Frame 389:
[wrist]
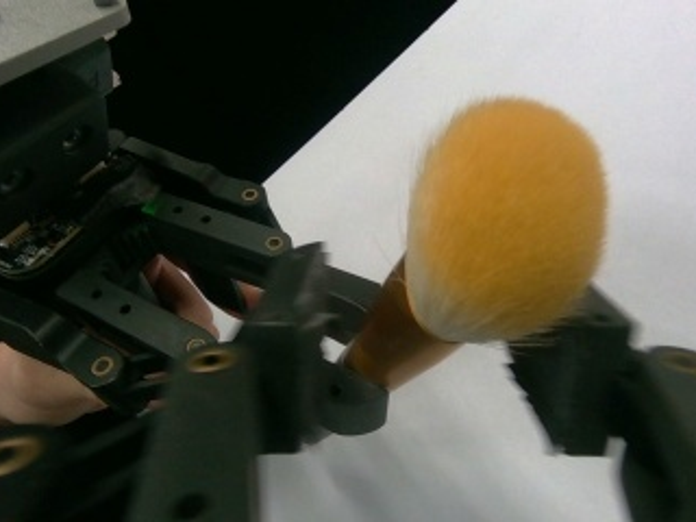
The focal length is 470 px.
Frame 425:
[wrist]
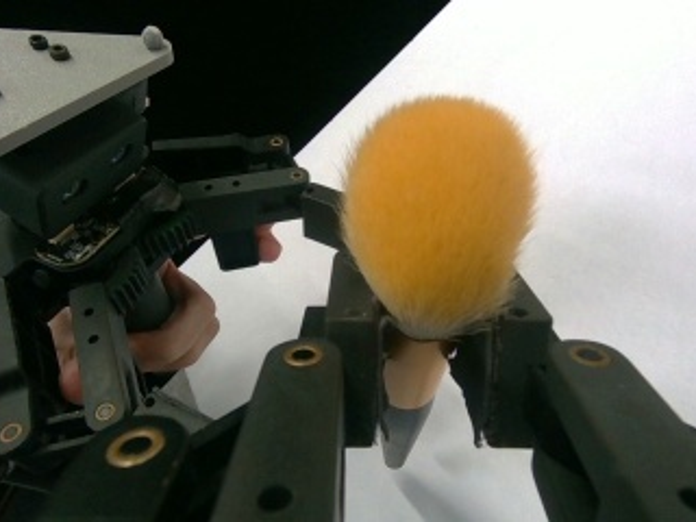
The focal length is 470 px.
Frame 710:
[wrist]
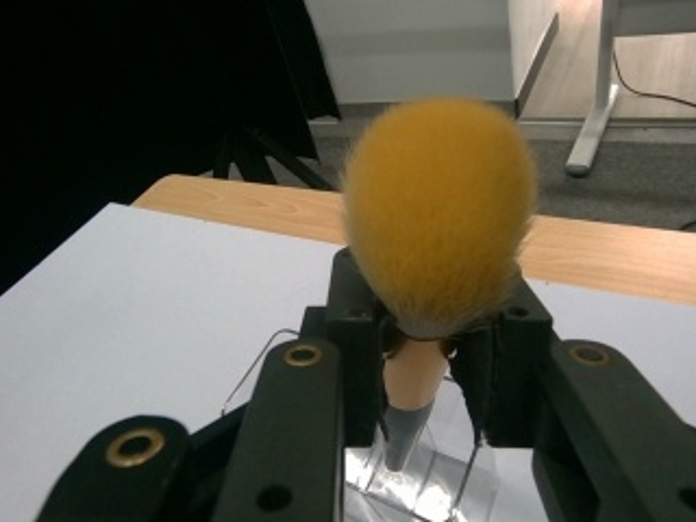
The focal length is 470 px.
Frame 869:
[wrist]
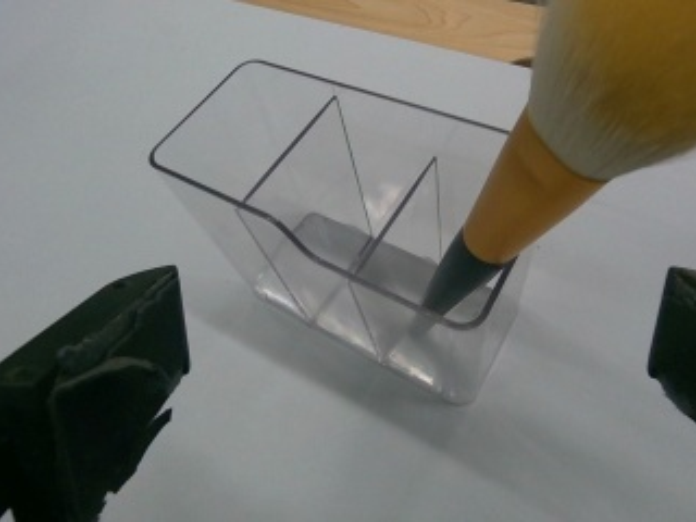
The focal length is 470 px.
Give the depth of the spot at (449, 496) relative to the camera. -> About 7.3 inches.
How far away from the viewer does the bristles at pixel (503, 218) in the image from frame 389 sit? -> About 2.3 inches.
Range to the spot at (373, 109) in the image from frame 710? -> About 79.5 inches.
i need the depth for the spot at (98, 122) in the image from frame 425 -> About 6.4 inches.
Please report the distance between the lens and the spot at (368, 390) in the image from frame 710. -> About 3.0 inches.
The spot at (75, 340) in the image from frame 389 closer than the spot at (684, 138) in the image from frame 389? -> Yes.
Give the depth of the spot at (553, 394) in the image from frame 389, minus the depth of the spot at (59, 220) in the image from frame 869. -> -9.2 inches.
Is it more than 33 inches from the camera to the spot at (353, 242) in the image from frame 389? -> No.
